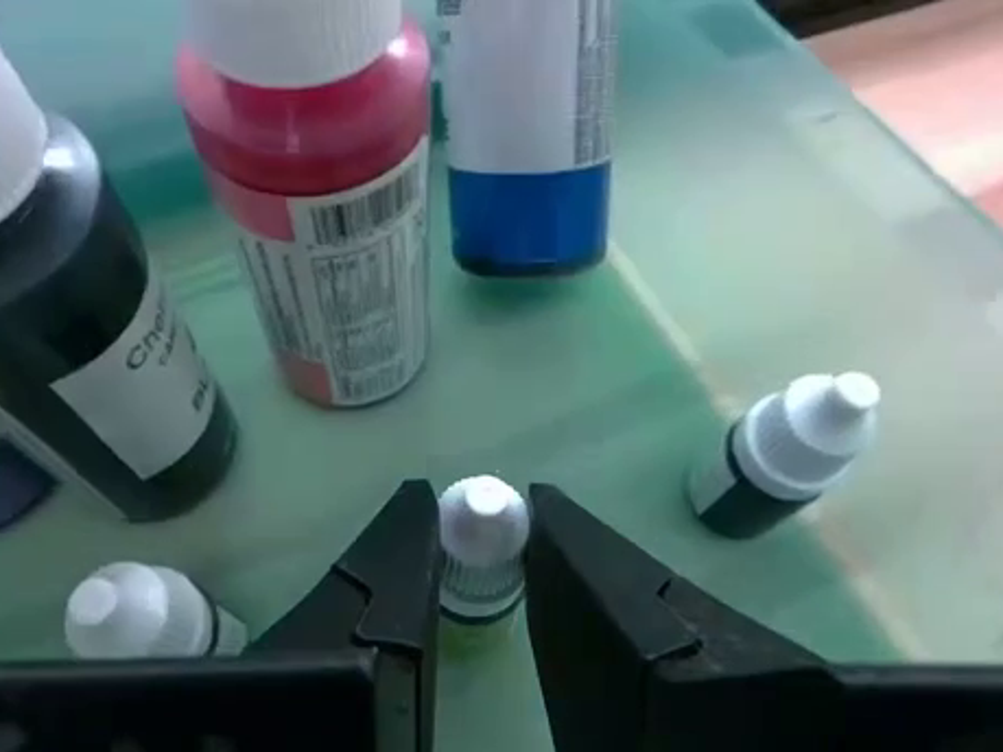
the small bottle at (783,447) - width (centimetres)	1.8
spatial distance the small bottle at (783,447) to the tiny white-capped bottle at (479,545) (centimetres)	5.6
